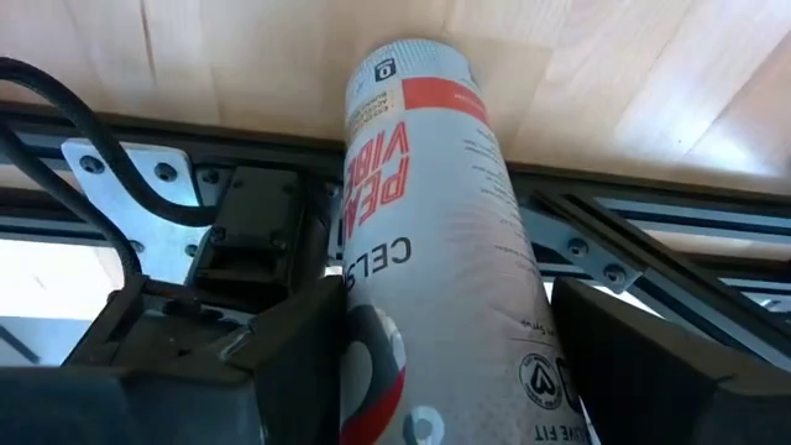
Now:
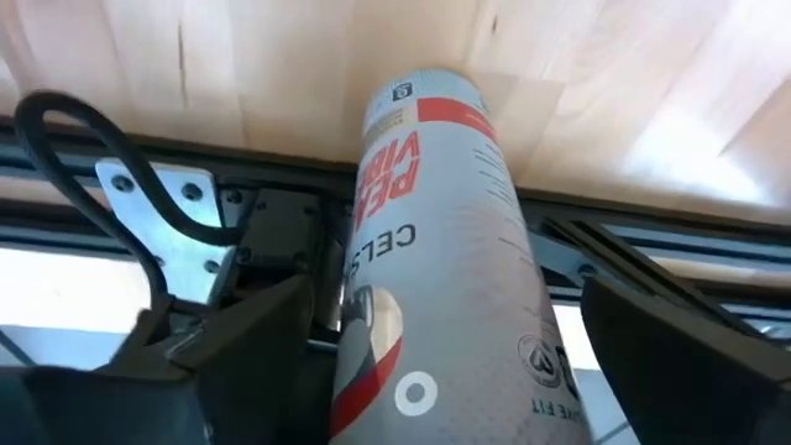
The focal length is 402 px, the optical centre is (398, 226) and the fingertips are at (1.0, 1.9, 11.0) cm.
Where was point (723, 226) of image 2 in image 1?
[716, 197]
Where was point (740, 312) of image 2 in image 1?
[739, 285]
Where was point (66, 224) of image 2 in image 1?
[36, 209]
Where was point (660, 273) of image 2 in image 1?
[655, 247]
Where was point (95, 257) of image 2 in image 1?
[70, 244]
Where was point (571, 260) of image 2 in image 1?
[561, 235]
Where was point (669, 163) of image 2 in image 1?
[661, 134]
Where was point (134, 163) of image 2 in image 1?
[104, 144]
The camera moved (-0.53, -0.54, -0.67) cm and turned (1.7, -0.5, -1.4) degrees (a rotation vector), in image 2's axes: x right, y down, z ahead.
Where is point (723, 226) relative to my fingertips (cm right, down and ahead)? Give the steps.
In image 1: (716, 197)
Lens distortion: small
With the camera's turn undone = (716, 197) rotated by (-1.7, 0.5, 1.4) degrees = (722, 217)
Disparity in y = 217 − 226 = -9 px, too small to triangulate
Estimated depth ≈ 22.0 cm
Right of the camera ≈ 18.1 cm
Down from the camera ≈ 0.0 cm
From the fingertips = (right, down, depth) − fingertips = (18.1, 0.0, 22.0) − (1.0, 1.9, 11.0) = (17.1, -1.9, 11.0) cm
Between the fingers? no
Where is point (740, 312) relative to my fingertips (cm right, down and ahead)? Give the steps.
In image 1: (739, 285)
Lens distortion: small
With the camera's turn undone = (739, 285) rotated by (-1.7, 0.5, 1.4) degrees = (745, 306)
Disparity in y = 306 − 312 = -6 px, too small to triangulate
Estimated depth ≈ 25.8 cm
Right of the camera ≈ 22.3 cm
Down from the camera ≈ 5.6 cm
From the fingertips = (right, down, depth) − fingertips = (22.3, 5.6, 25.8) − (1.0, 1.9, 11.0) = (21.3, 3.7, 14.8) cm
Between the fingers? no
